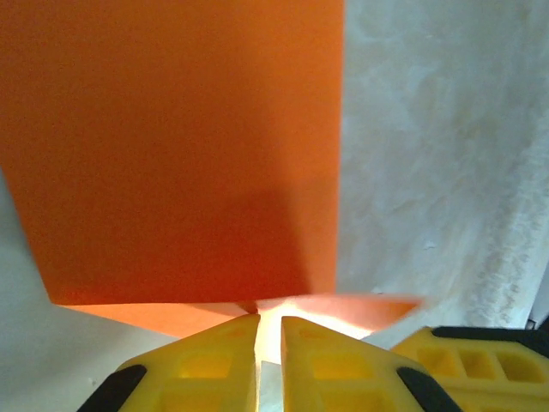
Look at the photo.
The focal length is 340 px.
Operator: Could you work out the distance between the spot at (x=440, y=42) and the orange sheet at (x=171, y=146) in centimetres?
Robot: My estimate is 13.8 cm.
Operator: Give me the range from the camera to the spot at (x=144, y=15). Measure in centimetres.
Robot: Roughly 7.4 cm.
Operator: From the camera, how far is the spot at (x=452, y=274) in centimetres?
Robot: It's about 25.0 cm away.
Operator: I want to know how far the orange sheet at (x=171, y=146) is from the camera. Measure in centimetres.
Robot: That's 8.7 cm.
